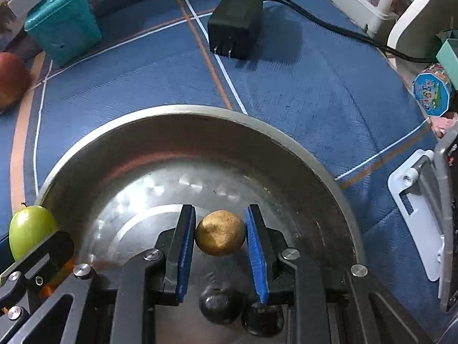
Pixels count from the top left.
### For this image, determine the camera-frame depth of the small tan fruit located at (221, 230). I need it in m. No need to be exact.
0.11 meters

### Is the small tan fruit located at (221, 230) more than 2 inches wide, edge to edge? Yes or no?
no

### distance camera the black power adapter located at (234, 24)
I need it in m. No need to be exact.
0.17 meters

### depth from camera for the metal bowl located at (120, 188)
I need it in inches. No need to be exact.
6 inches

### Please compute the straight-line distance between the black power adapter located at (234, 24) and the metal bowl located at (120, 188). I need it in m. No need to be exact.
0.16 meters

